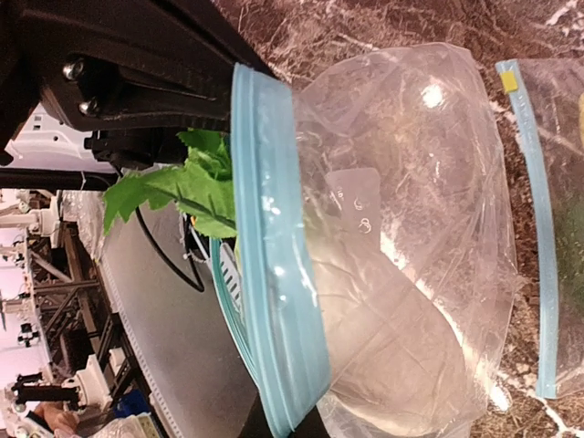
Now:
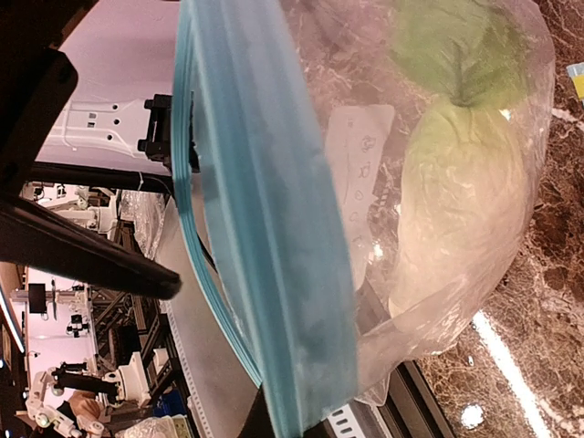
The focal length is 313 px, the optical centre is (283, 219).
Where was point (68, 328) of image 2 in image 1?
[19, 339]
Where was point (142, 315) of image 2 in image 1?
[91, 317]
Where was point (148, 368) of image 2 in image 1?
[105, 369]
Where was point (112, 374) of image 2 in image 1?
[71, 380]
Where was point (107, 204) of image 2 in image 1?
[48, 206]
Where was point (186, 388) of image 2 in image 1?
[146, 385]
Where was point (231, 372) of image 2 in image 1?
[189, 364]
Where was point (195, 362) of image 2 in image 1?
[153, 359]
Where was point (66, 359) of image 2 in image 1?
[21, 371]
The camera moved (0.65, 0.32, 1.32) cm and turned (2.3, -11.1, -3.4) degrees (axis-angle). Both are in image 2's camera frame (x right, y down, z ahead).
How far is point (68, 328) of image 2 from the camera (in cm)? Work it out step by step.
In image 1: (19, 339)
Lens distortion: too large to triangulate
Depth ~ 276.7 cm
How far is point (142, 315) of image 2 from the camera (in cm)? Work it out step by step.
In image 1: (91, 317)
Lens distortion: too large to triangulate
Depth ~ 296.6 cm
